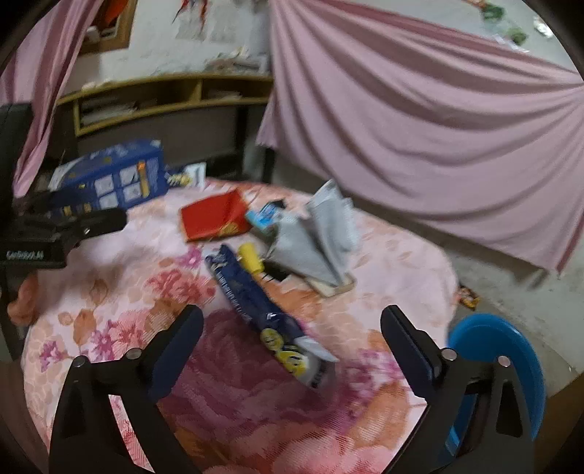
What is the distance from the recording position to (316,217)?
0.192 m

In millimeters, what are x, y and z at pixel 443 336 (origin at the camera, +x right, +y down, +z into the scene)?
(148, 90, 165)

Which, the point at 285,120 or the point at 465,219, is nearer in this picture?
the point at 465,219

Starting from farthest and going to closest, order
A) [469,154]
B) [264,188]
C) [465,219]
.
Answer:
[465,219], [469,154], [264,188]

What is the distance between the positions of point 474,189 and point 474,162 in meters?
0.115

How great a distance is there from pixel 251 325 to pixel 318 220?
104 millimetres

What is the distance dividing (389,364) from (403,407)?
0.039 meters

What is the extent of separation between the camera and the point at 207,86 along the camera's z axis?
2.608 feet

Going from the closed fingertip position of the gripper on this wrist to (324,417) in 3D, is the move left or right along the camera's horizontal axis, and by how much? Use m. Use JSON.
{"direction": "right", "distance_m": 0.021}

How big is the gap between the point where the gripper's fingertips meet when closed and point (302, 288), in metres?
0.077

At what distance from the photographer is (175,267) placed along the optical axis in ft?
0.608

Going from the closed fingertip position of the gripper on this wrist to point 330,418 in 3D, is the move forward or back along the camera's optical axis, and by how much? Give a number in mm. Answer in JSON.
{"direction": "back", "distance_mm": 20}

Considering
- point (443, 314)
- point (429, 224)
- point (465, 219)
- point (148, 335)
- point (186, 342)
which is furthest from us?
point (429, 224)

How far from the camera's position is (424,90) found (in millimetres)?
639

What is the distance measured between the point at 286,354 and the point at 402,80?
41.07 inches

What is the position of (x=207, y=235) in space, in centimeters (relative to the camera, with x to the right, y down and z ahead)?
(-8.1, -0.7, 21.2)

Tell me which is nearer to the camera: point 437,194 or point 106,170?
point 106,170

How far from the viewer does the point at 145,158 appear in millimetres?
237

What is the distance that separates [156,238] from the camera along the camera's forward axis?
213 mm

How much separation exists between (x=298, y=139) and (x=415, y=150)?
57.3cm

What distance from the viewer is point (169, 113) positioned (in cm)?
69.7

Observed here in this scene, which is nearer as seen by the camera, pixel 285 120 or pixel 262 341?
pixel 262 341

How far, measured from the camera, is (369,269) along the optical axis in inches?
9.75

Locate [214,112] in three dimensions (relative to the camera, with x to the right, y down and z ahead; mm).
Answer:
(-465, -808, 1166)

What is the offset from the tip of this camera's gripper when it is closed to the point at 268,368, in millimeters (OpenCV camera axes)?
(-15, 46, 2)

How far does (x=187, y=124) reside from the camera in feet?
3.504

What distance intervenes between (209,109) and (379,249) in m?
0.967
